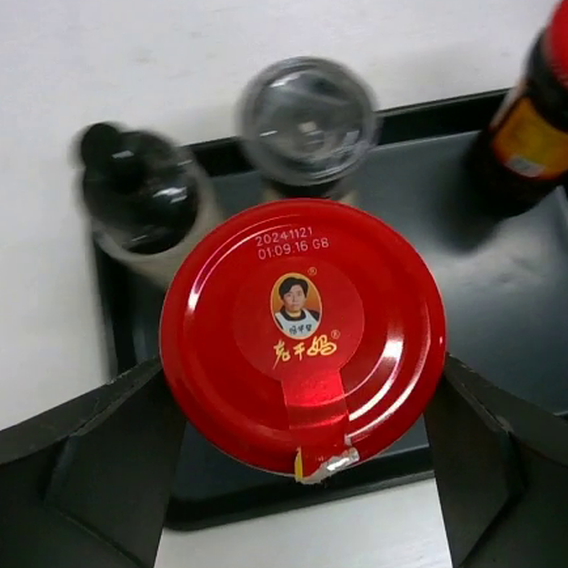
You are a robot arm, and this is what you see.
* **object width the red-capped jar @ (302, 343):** 2.5 inches
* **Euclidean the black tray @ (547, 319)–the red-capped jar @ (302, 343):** 11.1 inches
